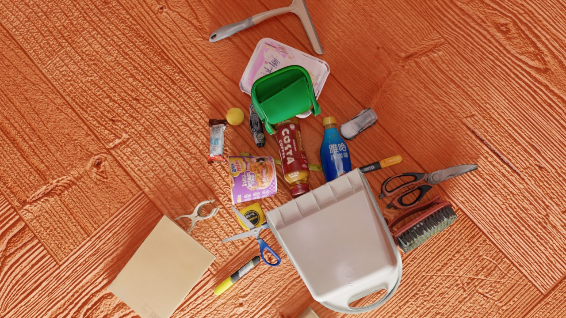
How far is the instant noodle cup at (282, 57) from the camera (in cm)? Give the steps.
Edge pixels: (248, 61), (321, 92)
Actual size across the view ≈ 17.6 cm
Apparent size = √((321 - 248)² + (92 - 61)²) = 79 px
Focal length ≈ 410 px
Depth = focal length × actual size / apparent size = 410 × 17.6 / 79 = 91.3 cm
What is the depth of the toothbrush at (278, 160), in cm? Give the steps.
Edge pixels: (239, 154), (322, 169)
Actual size across the view ≈ 19.0 cm
Apparent size = √((322 - 239)² + (169 - 154)²) = 84 px
Depth = focal length × actual size / apparent size = 410 × 19.0 / 84 = 92.7 cm
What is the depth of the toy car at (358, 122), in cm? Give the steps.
Edge pixels: (341, 135), (375, 112)
Actual size across the view ≈ 9.1 cm
Apparent size = √((375 - 341)² + (135 - 112)²) = 41 px
Depth = focal length × actual size / apparent size = 410 × 9.1 / 41 = 91.0 cm
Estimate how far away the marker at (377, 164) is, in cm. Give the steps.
Edge pixels: (360, 171), (401, 157)
Actual size across the view ≈ 9.6 cm
Apparent size = √((401 - 360)² + (171 - 157)²) = 43 px
Depth = focal length × actual size / apparent size = 410 × 9.6 / 43 = 91.5 cm
